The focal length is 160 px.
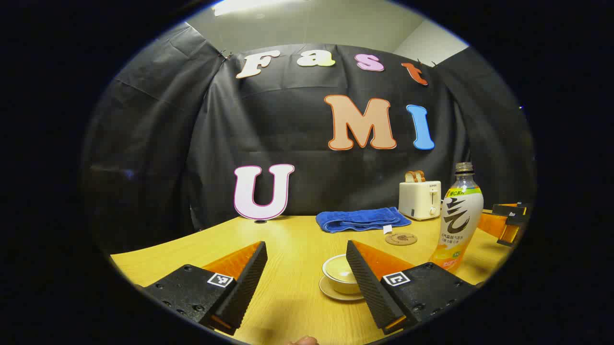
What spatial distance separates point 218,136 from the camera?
0.673 meters

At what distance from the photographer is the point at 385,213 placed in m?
0.520

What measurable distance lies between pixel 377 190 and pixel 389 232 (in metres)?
0.329

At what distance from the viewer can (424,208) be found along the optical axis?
410 millimetres

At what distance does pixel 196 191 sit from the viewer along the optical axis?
0.630 m

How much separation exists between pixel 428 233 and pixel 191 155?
40.16 inches

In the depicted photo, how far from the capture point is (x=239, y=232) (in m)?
0.453

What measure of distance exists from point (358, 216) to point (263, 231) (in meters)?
0.341

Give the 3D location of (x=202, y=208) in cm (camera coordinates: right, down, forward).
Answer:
(-51.6, 18.2, 63.9)

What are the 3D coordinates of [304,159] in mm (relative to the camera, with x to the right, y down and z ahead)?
(2, -88, 688)

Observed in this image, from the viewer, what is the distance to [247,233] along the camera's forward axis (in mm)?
450

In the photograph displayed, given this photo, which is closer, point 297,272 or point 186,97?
point 297,272

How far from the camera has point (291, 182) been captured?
2.265 ft

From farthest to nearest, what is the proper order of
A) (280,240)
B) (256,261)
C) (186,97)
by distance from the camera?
(186,97) > (280,240) > (256,261)

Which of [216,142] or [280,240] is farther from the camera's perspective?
[216,142]

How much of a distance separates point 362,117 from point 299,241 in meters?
0.676

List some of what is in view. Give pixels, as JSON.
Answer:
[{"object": "bottle", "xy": [458, 216]}, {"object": "cream teacup", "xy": [336, 276]}]

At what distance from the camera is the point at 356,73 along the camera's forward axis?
2.180 feet
